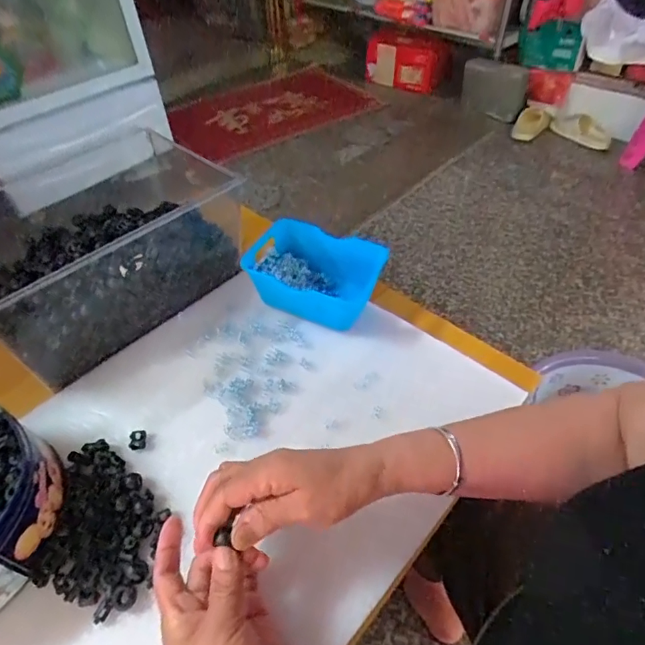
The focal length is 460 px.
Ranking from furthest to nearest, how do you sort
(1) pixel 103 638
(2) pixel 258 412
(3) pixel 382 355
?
(3) pixel 382 355 > (2) pixel 258 412 > (1) pixel 103 638

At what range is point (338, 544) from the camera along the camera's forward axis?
389 millimetres

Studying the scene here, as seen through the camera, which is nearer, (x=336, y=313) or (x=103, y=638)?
(x=103, y=638)

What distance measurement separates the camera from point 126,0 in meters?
1.379

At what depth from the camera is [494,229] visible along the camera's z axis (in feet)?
4.658

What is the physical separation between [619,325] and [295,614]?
113.1 centimetres

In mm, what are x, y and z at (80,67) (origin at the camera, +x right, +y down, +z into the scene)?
(-824, -869, 1558)

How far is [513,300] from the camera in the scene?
1.251 meters

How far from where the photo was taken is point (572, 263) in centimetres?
130.1

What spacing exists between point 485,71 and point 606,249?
2.240 feet

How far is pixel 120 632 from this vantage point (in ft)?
1.147

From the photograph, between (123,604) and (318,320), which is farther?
(318,320)

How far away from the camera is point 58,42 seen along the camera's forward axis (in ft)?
4.882

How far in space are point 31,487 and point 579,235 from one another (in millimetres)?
1483

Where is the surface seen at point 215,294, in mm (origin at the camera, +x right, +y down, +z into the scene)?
(-139, -36, 590)

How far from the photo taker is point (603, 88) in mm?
1611

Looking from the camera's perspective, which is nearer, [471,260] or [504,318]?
[504,318]

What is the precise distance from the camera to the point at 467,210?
144.6cm

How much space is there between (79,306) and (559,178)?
168.1 centimetres

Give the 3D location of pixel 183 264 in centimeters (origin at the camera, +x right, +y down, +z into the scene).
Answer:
(-16.5, -6.8, 54.1)

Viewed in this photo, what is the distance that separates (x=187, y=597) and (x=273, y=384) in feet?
0.708

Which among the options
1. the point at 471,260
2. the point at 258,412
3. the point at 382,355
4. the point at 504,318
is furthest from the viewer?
the point at 471,260
